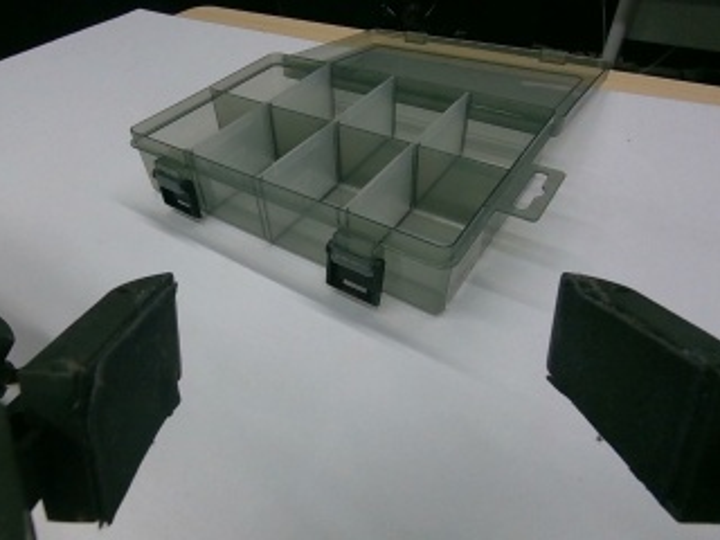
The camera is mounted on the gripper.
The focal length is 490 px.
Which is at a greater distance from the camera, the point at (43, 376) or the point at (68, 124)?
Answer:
point at (68, 124)
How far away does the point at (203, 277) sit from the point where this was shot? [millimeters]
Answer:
237
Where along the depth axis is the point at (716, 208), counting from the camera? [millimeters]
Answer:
265
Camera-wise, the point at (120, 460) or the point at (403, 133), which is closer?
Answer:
point at (120, 460)
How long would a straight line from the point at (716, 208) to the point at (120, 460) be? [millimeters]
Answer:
299
